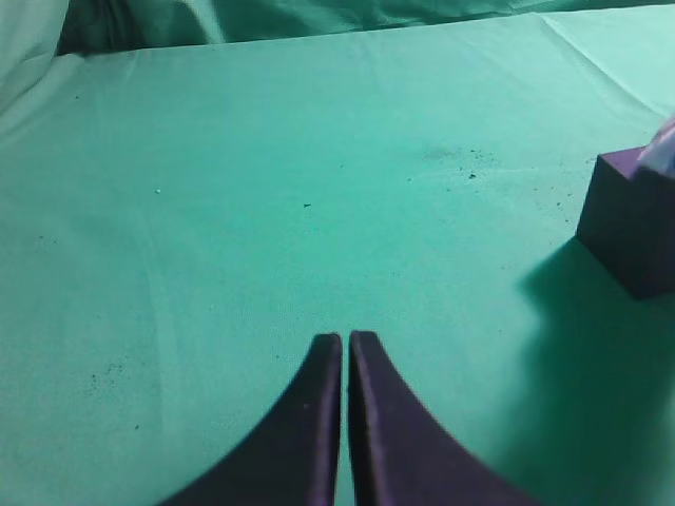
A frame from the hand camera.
How far off is point (372, 138) from whoever took this picture? Tell me briefly.
Answer:
The depth is 45.8 centimeters.
Point (150, 296) and point (312, 163): which of them is farther from the lens? Tell me briefly.
Answer:
Point (312, 163) is deeper.
If I'm looking through this camera, how far away is point (288, 57)? Tell me briefly.
Answer:
60.6 centimeters, roughly.
Quick check: how far is point (150, 296) from point (4, 187)? Tell me briefly.
Answer:
Estimated: 20.2 centimeters.
Looking from the camera, how much further away is point (70, 25) than point (52, 156)? Tell me briefly.
Answer:
17.8 centimeters behind.
